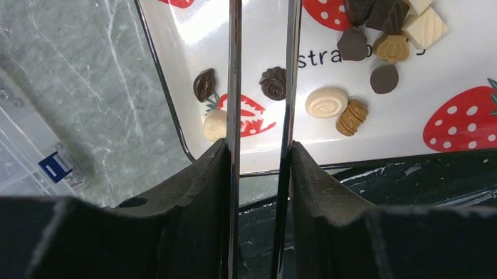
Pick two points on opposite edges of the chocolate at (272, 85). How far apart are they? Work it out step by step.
Actual size ≈ 2.7 cm
Edge pixels: (272, 68), (272, 99)
Size in the image = 99 - 68 = 31 px
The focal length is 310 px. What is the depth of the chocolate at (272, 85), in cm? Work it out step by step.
Distance = focal length * actual size / size in the image = 310 * 2.7 / 31 = 27.0 cm
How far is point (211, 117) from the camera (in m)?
0.291
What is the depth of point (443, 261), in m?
0.030
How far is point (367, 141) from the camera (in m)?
0.288
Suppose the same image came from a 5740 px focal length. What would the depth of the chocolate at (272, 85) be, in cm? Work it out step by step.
Distance = focal length * actual size / size in the image = 5740 * 2.7 / 31 = 499.9 cm
